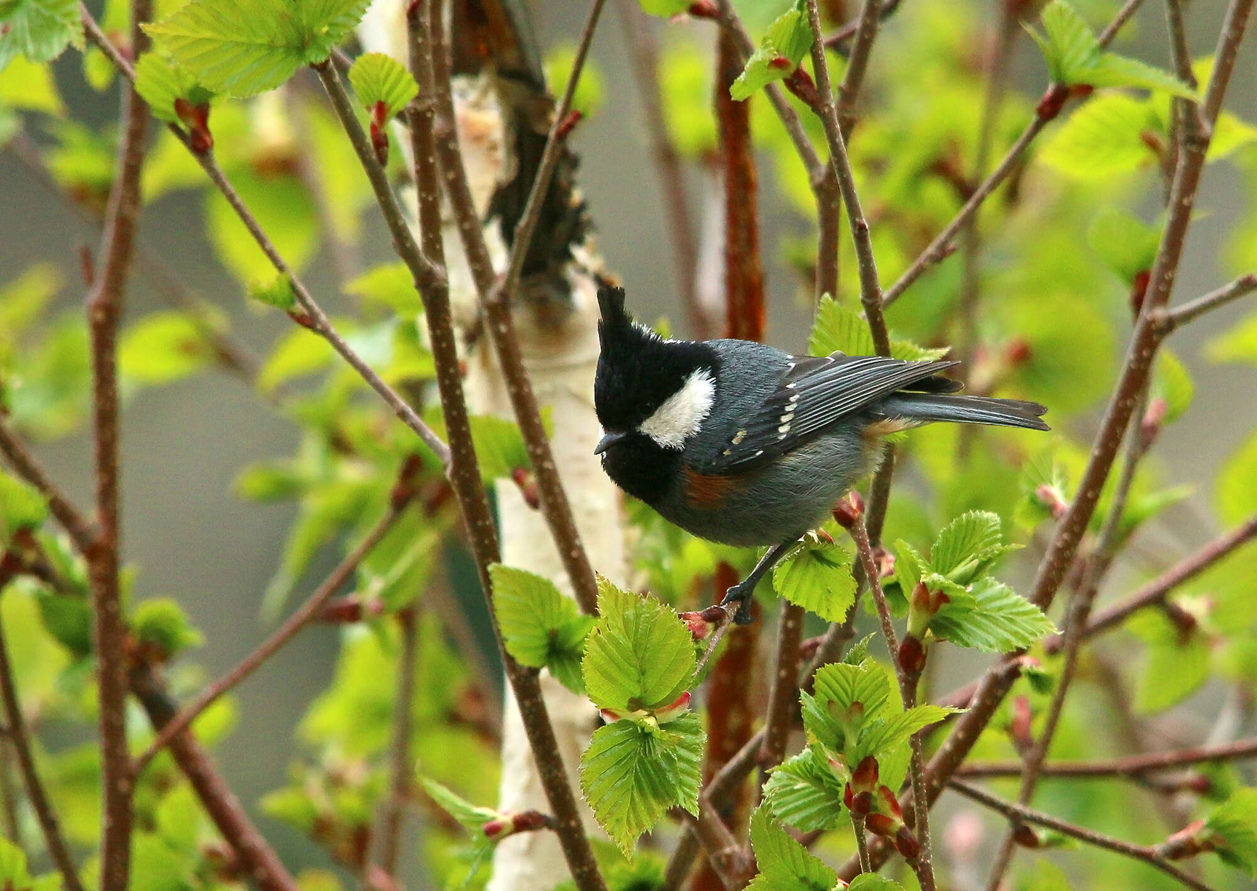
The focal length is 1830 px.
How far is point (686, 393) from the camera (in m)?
0.477
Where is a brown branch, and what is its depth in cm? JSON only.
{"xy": [283, 268], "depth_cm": 39.7}
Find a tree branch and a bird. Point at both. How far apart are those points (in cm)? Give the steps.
Tree branch: at (270, 641), depth ≈ 47.6 cm
Bird: at (759, 428), depth ≈ 47.9 cm
Difference in the image plane ≈ 13.9 cm
Depth difference = 47.9 - 47.6 = 0.3 cm
Total distance = sqrt(difference in the image plane^2 + depth difference^2) = sqrt(13.9^2 + 0.3^2) = 13.9 cm
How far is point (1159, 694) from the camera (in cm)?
50.4
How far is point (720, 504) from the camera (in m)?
0.463
